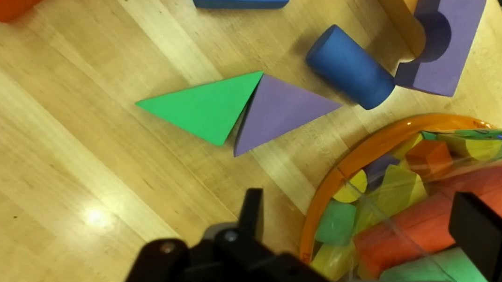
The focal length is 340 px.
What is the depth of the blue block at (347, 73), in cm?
28.7
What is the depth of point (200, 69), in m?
0.30
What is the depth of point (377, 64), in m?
0.30
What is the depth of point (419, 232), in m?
0.24
